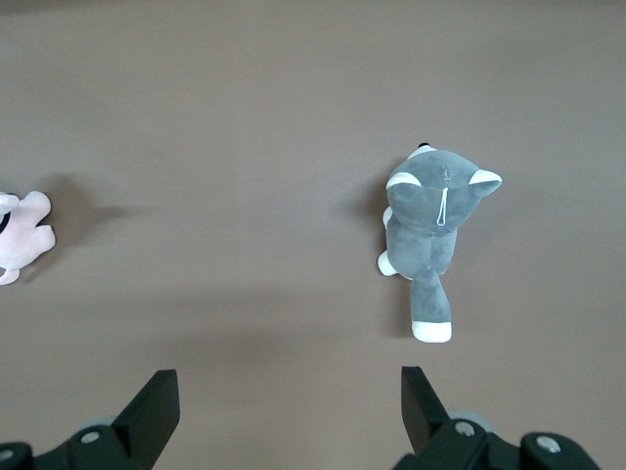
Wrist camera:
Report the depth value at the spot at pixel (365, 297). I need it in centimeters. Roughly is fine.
62 cm
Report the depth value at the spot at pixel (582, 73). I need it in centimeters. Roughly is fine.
62 cm
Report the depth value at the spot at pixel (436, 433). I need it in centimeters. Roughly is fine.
11 cm
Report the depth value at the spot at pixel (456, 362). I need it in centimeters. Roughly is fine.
62 cm
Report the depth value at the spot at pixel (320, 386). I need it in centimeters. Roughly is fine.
62 cm
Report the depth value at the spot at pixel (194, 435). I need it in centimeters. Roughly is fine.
62 cm
